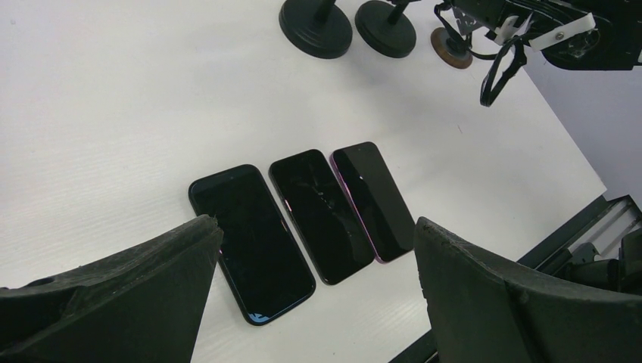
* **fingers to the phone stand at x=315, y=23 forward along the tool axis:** 0.396 m
